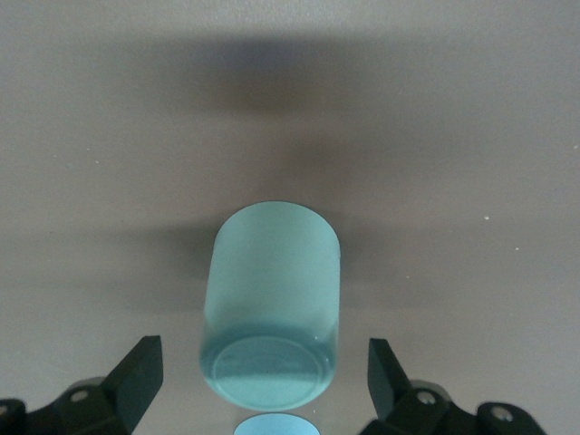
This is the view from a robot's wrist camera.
I need to know which is nearer the camera, pixel (209, 414) or pixel (256, 274). -> Pixel (256, 274).
I need to know which is nearer the camera, the cup at pixel (271, 290) or pixel (82, 200). -> The cup at pixel (271, 290).
I need to know which is nearer the camera, pixel (367, 402) or pixel (237, 214). -> Pixel (237, 214).
